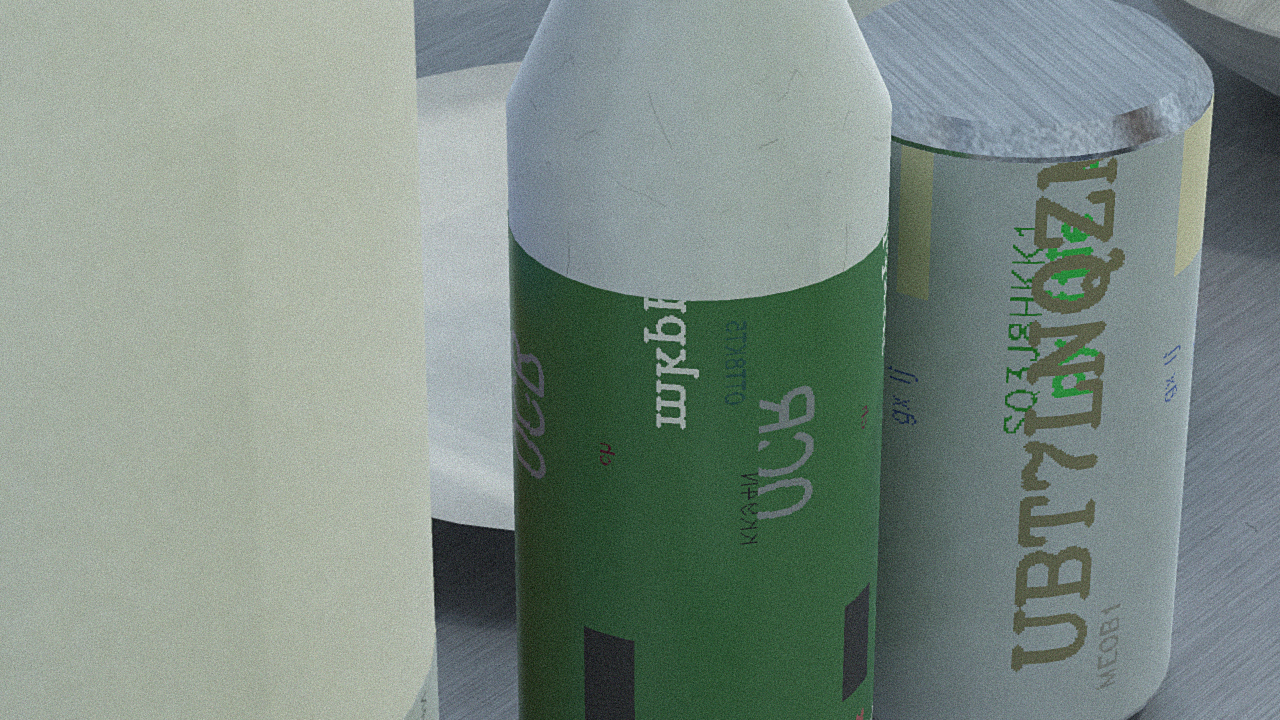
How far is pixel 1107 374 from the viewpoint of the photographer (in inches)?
24.04

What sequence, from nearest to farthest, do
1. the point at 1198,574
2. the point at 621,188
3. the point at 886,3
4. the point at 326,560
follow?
the point at 326,560, the point at 621,188, the point at 1198,574, the point at 886,3

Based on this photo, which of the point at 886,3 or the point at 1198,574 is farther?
the point at 886,3

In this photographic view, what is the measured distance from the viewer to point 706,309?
55.2cm

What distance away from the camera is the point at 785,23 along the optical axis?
54.5 centimetres

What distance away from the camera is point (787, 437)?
567 millimetres

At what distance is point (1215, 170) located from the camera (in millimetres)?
859

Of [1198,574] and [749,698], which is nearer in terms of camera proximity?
[749,698]

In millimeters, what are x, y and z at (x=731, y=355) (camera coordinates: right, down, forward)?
(14, -1, 556)

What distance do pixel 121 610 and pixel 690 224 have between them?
21.3 centimetres

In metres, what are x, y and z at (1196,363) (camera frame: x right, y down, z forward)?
(0.117, 0.001, 0.775)

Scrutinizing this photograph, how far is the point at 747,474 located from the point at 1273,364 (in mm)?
239

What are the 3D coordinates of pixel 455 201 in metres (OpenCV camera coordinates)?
(-0.042, -0.036, 0.834)

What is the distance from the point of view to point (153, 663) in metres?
0.349

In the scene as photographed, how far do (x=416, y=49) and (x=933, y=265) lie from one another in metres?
0.344

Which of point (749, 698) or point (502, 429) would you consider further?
point (502, 429)

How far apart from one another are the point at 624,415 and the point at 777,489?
2.7cm

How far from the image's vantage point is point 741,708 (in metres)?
0.587

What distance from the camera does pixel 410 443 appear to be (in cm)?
37.2

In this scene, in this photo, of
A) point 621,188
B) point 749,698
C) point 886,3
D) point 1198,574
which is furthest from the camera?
point 886,3

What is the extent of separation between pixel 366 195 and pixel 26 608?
5.0 centimetres

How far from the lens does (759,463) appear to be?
0.567 m

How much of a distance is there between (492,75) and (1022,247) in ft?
0.977
